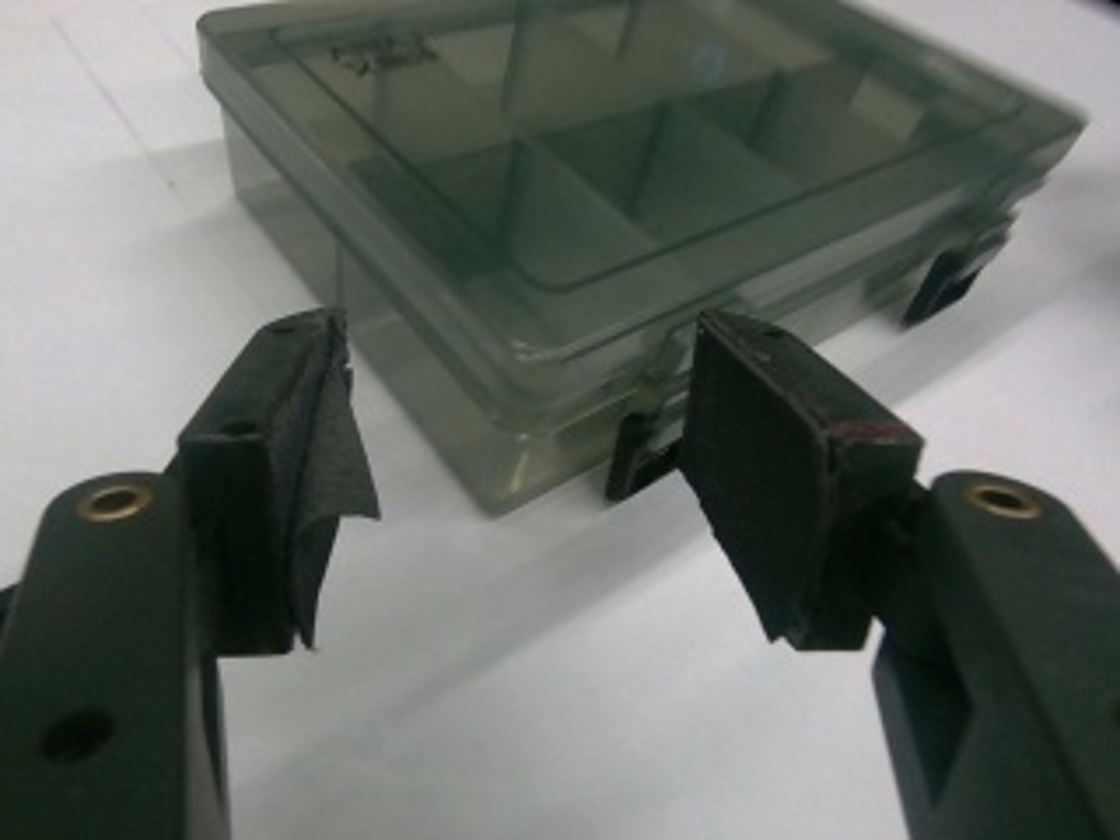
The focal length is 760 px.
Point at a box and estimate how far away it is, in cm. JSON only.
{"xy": [537, 176], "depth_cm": 16.7}
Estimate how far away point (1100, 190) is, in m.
0.298
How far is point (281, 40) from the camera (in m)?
0.179
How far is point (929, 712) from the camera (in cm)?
7.2
